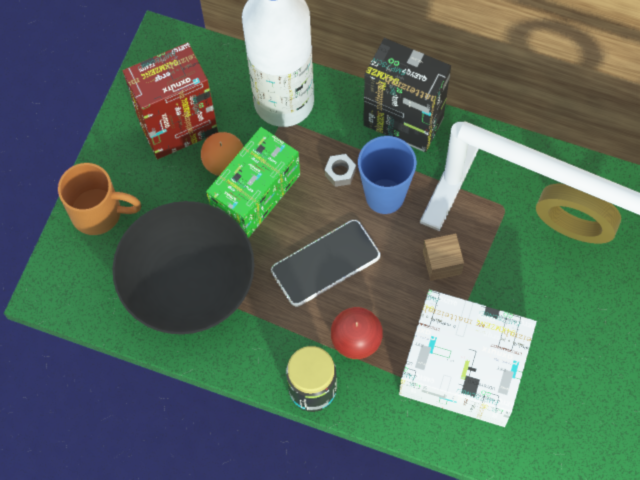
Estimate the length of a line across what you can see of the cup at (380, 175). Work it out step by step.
True size: about 7.3 cm
Edges: (360, 175), (413, 175)
Size in pixels = 413 - 360 = 53 px
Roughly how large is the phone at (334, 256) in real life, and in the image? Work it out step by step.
True size: about 14.3 cm
Edges: (281, 288), (369, 237)
Size in pixels = sqrt((369 - 281)^2 + (288 - 237)^2) = 102 px
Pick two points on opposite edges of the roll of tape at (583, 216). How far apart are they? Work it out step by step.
True size: about 10.9 cm
Edges: (539, 198), (616, 230)
Size in pixels = sqrt((616 - 539)^2 + (230 - 198)^2) = 83 px
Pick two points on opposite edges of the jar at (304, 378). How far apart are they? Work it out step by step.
True size: about 6.1 cm
Edges: (287, 380), (335, 377)
Size in pixels = sqrt((335 - 287)^2 + (380 - 377)^2) = 48 px
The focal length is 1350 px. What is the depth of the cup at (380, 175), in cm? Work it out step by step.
Distance = focal length * true size / size in pixels = 1350 * 7.3 / 53 = 185.9 cm
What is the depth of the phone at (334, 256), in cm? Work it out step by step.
Distance = focal length * true size / size in pixels = 1350 * 14.3 / 102 = 189.3 cm
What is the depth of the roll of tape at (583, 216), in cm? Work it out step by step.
Distance = focal length * true size / size in pixels = 1350 * 10.9 / 83 = 177.3 cm
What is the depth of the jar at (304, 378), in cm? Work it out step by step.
Distance = focal length * true size / size in pixels = 1350 * 6.1 / 48 = 171.6 cm
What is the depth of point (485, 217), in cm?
189.5
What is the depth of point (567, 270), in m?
1.86
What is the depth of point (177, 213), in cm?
185.9
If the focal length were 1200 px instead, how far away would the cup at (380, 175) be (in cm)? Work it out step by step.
Distance = focal length * true size / size in pixels = 1200 * 7.3 / 53 = 165.3 cm
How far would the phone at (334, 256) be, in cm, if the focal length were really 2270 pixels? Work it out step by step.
Distance = focal length * true size / size in pixels = 2270 * 14.3 / 102 = 318.2 cm
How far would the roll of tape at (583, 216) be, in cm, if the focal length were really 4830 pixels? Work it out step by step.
Distance = focal length * true size / size in pixels = 4830 * 10.9 / 83 = 634.3 cm
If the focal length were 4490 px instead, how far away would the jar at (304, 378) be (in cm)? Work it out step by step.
Distance = focal length * true size / size in pixels = 4490 * 6.1 / 48 = 570.6 cm
